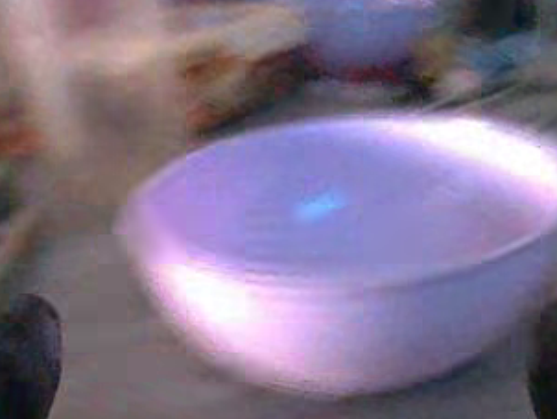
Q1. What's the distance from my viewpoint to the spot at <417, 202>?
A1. 27.5 cm

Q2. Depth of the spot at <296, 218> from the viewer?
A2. 28.3 cm

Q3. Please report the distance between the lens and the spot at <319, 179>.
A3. 28.9 cm

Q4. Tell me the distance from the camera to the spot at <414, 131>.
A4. 28.1 cm

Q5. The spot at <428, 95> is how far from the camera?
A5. 49.8 cm

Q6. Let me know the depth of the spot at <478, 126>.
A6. 26.3 cm

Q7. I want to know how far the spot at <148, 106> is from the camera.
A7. 41.5 cm

